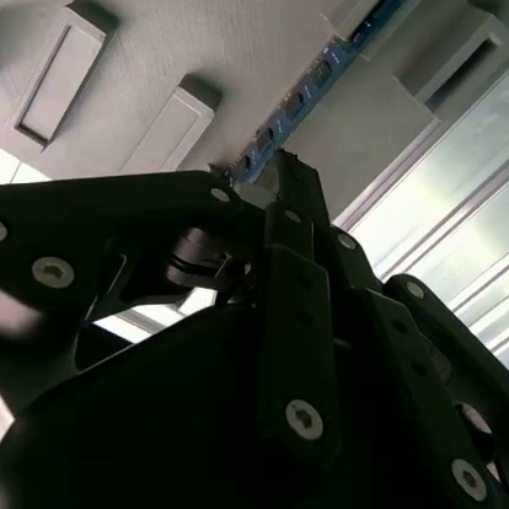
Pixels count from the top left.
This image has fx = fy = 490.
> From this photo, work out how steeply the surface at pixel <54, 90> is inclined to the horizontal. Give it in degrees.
2
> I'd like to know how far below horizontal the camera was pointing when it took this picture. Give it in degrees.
54
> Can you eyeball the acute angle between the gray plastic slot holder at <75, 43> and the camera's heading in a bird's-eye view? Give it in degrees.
35
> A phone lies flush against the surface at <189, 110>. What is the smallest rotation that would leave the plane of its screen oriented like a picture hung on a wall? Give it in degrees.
80
